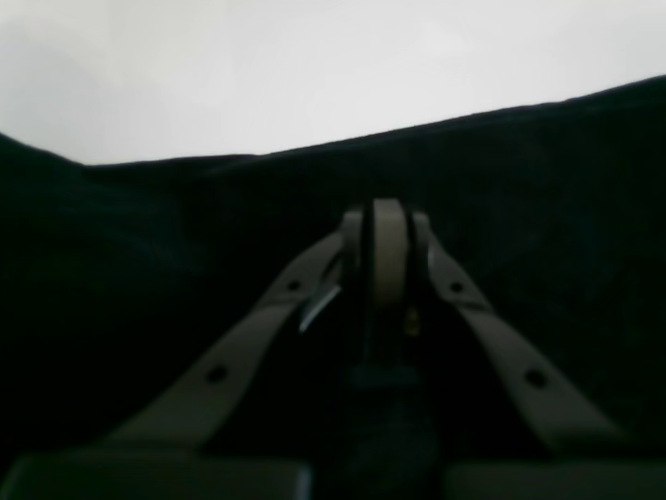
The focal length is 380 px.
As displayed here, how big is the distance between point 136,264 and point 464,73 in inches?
5.44

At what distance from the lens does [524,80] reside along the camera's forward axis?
0.455 feet

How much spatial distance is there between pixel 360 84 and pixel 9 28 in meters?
0.15

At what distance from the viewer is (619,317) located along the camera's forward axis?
12.9 centimetres

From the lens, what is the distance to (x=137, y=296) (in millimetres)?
135

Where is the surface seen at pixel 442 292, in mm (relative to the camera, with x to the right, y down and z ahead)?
(26, 10, 85)

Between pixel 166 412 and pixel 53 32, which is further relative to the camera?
pixel 53 32

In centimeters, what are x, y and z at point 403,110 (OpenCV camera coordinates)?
(2.8, -5.4, 14.4)

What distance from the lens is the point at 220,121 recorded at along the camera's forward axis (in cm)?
15.2

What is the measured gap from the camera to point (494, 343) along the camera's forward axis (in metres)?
0.07

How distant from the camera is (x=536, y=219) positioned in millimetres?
133

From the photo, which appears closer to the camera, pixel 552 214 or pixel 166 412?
pixel 166 412

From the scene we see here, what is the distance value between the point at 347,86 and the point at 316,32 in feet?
0.08

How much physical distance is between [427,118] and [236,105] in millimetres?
74

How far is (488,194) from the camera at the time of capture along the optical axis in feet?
0.44

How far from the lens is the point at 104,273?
0.14 m

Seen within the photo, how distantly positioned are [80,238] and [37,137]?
0.189 feet

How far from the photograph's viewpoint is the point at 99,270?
136mm

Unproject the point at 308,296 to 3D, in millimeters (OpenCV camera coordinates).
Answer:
(-5, 11, 86)

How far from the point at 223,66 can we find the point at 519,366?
0.15m

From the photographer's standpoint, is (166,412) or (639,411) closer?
(166,412)
